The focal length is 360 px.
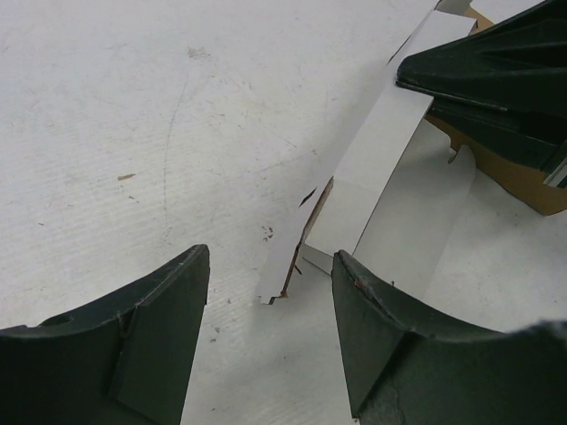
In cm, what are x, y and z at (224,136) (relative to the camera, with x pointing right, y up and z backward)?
(-4.7, 6.0, -28.5)

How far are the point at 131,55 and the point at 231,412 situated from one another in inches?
11.17

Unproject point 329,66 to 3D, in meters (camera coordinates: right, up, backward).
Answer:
(0.042, 0.134, -0.331)

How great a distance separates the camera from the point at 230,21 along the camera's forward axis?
331 millimetres

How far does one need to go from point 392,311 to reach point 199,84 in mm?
271

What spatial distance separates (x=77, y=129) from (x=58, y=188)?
0.049 meters

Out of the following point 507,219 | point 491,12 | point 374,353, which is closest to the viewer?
point 374,353

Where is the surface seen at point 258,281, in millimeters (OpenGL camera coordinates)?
(-18, -48, -248)

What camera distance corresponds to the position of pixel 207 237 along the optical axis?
25.4 centimetres

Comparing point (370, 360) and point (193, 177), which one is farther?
point (193, 177)

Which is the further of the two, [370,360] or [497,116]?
[497,116]

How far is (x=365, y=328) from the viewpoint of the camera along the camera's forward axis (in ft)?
0.293

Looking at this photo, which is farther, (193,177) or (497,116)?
(193,177)

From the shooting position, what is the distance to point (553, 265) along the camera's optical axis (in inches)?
11.58

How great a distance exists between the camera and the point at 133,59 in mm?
298

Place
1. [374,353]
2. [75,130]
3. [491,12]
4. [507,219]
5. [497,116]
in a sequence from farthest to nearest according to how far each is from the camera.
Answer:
[491,12], [507,219], [75,130], [497,116], [374,353]

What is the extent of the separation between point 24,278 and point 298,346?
0.595 ft

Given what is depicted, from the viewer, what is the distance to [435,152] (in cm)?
31.5

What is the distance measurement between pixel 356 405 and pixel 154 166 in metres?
0.222

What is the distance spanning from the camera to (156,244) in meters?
0.246

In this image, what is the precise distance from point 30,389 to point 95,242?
0.209 m

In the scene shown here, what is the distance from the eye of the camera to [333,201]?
0.156m

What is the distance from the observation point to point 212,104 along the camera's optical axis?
11.61 inches
